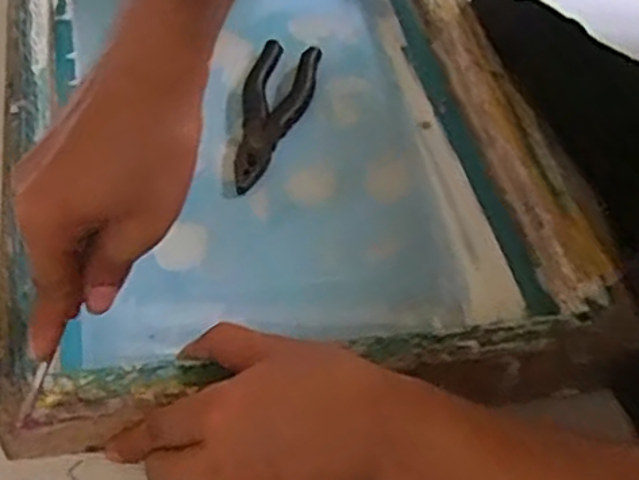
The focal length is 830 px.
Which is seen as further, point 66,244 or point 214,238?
point 214,238

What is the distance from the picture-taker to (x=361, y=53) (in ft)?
2.150

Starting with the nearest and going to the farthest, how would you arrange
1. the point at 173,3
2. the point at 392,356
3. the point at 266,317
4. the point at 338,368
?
the point at 173,3 → the point at 338,368 → the point at 392,356 → the point at 266,317

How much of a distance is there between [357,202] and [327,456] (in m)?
0.225

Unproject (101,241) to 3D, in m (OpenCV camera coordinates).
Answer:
(-0.101, 0.000, 0.379)

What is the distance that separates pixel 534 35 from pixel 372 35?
5.14 inches

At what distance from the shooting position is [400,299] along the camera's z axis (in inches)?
21.12

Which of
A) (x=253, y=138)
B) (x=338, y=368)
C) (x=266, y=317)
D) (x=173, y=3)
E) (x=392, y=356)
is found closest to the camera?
(x=173, y=3)

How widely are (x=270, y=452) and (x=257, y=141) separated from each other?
0.258 m

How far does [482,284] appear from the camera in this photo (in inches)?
21.53

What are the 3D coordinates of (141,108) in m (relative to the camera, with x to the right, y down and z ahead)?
(-0.077, -0.057, 0.349)

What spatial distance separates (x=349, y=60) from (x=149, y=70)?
1.056 feet

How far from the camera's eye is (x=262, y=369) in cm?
40.8

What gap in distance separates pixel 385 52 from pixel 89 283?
0.354m

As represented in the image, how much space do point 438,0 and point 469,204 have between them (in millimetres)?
169

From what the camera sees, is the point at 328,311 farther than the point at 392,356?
Yes

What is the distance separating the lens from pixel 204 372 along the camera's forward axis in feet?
1.445

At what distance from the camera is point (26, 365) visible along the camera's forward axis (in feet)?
1.403

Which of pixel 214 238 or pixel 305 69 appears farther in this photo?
pixel 305 69

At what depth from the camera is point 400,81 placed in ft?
2.113

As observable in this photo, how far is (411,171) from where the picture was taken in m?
0.591

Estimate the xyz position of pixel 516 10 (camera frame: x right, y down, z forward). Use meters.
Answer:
(0.141, -0.167, 0.612)

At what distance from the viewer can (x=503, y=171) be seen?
58.0 cm
